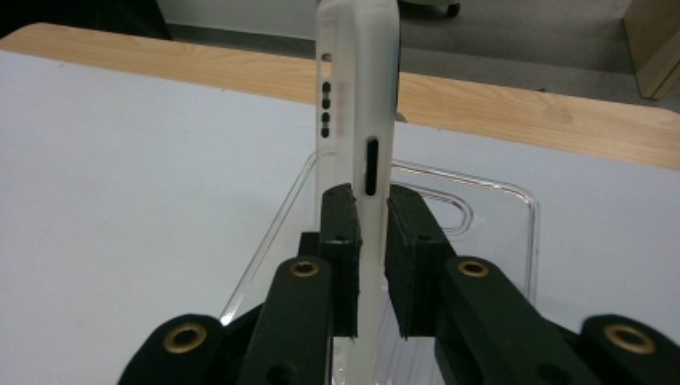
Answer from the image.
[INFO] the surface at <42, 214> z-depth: 10 inches
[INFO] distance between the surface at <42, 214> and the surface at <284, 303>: 11 inches
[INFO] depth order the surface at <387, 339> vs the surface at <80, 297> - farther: The surface at <80, 297>
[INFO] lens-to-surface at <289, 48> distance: 57 inches
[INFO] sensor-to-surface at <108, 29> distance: 50 inches
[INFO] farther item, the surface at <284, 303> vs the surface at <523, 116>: The surface at <523, 116>
